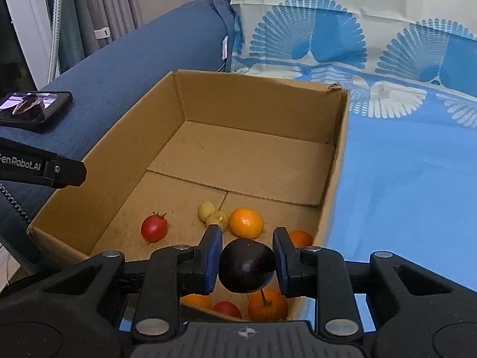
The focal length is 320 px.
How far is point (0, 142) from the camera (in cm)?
11.5
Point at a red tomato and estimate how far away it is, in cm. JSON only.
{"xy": [154, 227], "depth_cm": 37.3}
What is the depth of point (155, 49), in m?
0.559
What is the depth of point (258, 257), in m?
0.123
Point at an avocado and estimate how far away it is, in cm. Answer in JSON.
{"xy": [246, 265], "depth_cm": 12.0}
